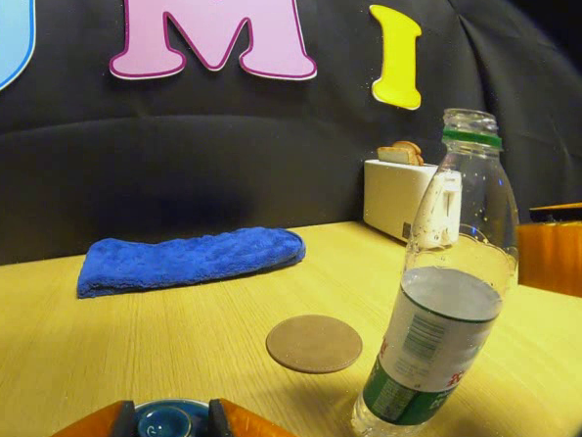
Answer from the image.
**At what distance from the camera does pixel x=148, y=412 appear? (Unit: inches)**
3.9

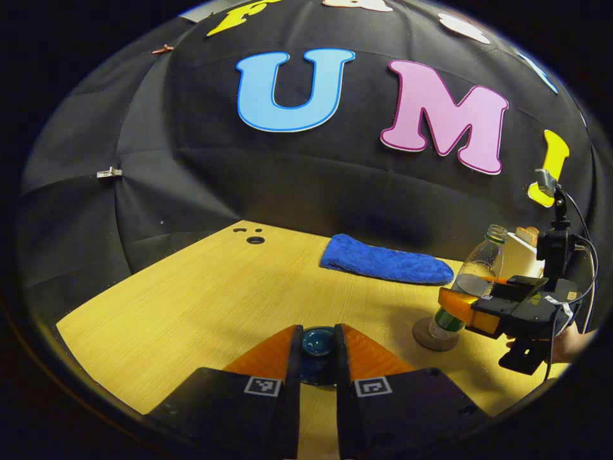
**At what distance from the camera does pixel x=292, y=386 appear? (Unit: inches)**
2.5

